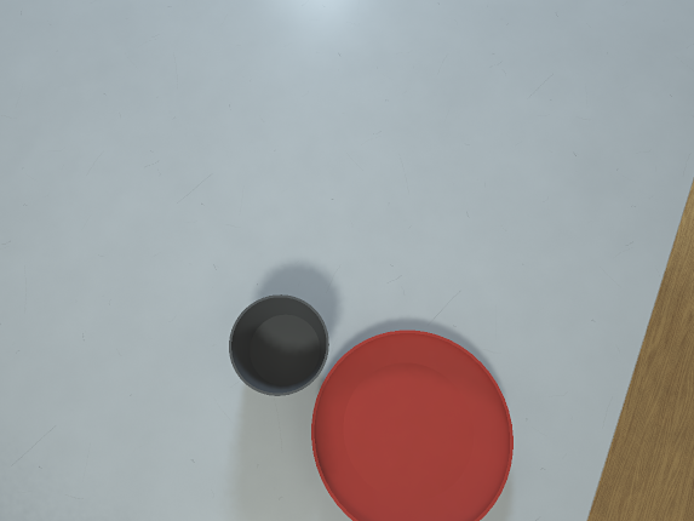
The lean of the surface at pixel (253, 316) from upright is 6°.
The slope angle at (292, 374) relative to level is 1°.
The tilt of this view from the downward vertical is 16°.
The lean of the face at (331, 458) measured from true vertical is 63°.
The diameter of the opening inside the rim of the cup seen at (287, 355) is 6.1 centimetres.
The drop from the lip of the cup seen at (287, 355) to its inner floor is 4.5 centimetres.
